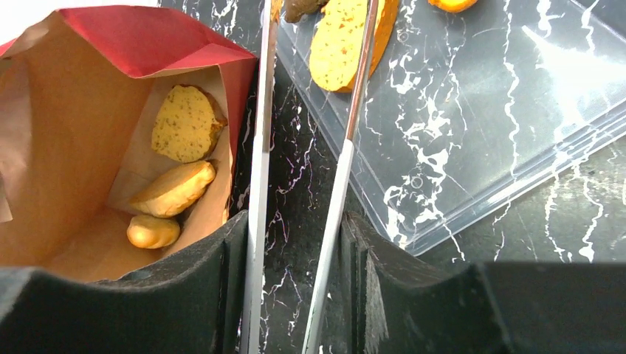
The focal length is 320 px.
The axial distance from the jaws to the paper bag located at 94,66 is 0.226 metres.
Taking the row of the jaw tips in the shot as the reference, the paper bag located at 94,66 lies above it.
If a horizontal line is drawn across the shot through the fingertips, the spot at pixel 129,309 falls below it.
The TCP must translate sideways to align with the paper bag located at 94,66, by 0.217 metres left.
